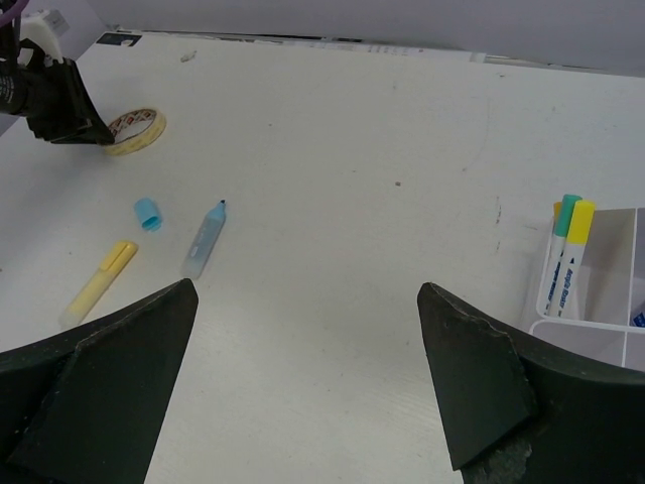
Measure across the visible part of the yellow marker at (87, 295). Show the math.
True size ~ 12.2 cm
Endpoints: (62, 328), (130, 242)
Size in pixels = sqrt((130 - 62)**2 + (328 - 242)**2) = 110 px
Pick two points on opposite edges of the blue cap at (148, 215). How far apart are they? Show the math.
True size ~ 4.5 cm
Endpoints: (140, 199), (155, 230)
Size in pixels = sqrt((155 - 140)**2 + (230 - 199)**2) = 34 px
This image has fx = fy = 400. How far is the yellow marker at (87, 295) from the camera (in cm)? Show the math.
Distance from the camera = focal length * true size / size in pixels = 400 * 12.2 / 110 = 44.4 cm
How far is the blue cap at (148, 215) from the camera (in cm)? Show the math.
Distance from the camera = focal length * true size / size in pixels = 400 * 4.5 / 34 = 52.9 cm
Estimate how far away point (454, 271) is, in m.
0.379
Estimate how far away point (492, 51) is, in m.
0.539
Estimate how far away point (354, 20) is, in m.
0.593
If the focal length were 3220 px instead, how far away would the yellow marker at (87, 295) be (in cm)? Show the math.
Distance from the camera = focal length * true size / size in pixels = 3220 * 12.2 / 110 = 357.1 cm
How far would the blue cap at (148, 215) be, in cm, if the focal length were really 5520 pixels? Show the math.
Distance from the camera = focal length * true size / size in pixels = 5520 * 4.5 / 34 = 730.6 cm
